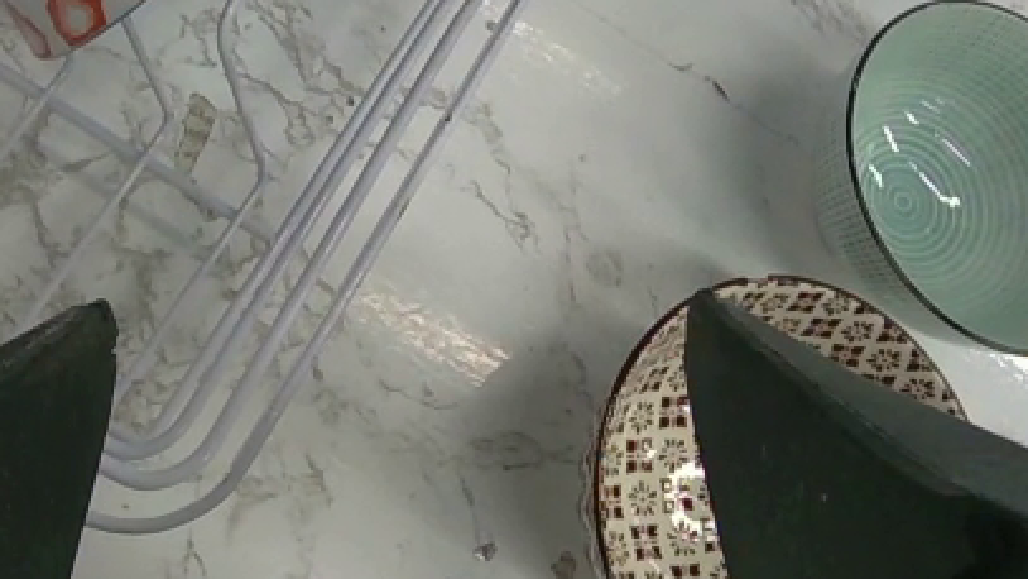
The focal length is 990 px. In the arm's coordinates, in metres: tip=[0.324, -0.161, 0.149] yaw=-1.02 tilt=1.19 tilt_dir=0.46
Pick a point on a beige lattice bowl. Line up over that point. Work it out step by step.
Beige lattice bowl: at (660, 562)
Going straight down, the gripper lands at: (297, 411)
Gap right in the image ≈ 0.105 m
Gap up in the image ≈ -0.042 m
Image right, in the arm's axes = (cos(yaw), sin(yaw)) = (cos(-1.02), sin(-1.02)) = (0.523, -0.852)
Image up, in the arm's axes = (-sin(yaw), cos(yaw)) = (0.852, 0.523)
Move = gap right × image right + gap up × image up = 0.105 × (0.523, -0.852) + (-0.042) × (0.852, 0.523) = (0.019, -0.111) m
New position = tip + move = (0.324, -0.161) + (0.019, -0.111) = (0.343, -0.272) m
Length of the move = √(0.019² + (-0.111)²) = 0.113 m
Already lined up (within 0.02 m)? 0.113 ≥ 0.02, so no
